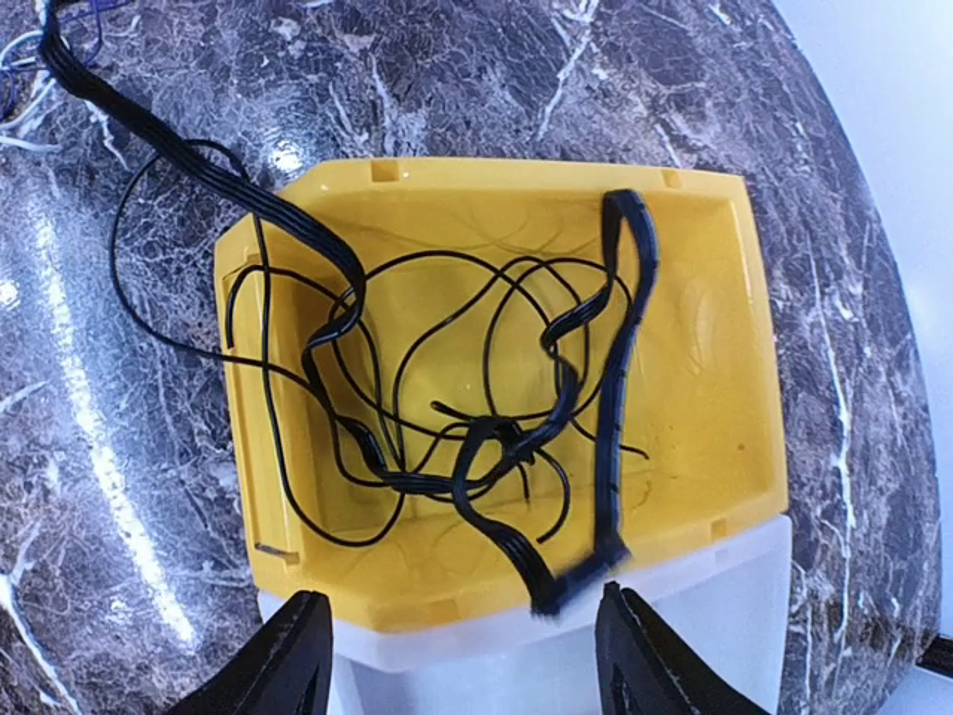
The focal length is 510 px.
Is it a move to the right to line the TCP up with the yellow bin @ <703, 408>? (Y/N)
Y
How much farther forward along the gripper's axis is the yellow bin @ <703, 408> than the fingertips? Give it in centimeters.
8.8 centimeters
